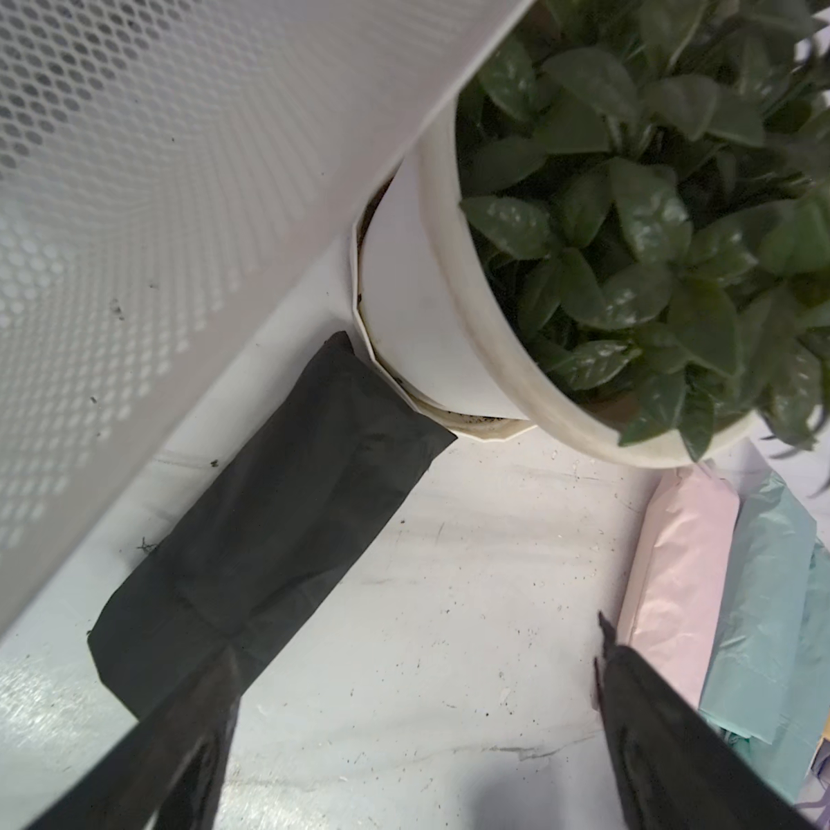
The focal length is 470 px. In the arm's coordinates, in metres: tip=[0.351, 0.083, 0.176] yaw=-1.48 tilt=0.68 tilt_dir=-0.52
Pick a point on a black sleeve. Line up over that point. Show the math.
Black sleeve: at (272, 516)
Going straight down, the gripper lands at: (313, 551)
Gap right in the image ≈ -0.018 m
Gap up in the image ≈ 0.016 m
Image right, in the arm's axes = (cos(yaw), sin(yaw)) = (cos(-1.48), sin(-1.48)) = (0.091, -0.996)
Image up, in the arm's axes = (-sin(yaw), cos(yaw)) = (0.996, 0.091)
Move = gap right * image right + gap up * image up = -0.018 * (0.091, -0.996) + 0.016 * (0.996, 0.091) = (0.014, 0.019) m
Goal = tip + move = (0.351, 0.083) + (0.014, 0.019) = (0.365, 0.102) m
Distance to move = sqrt(0.014^2 + 0.019^2) = 0.024 m
Lined up before moving (within 0.02 m)? 0.024 >= 0.02, so no
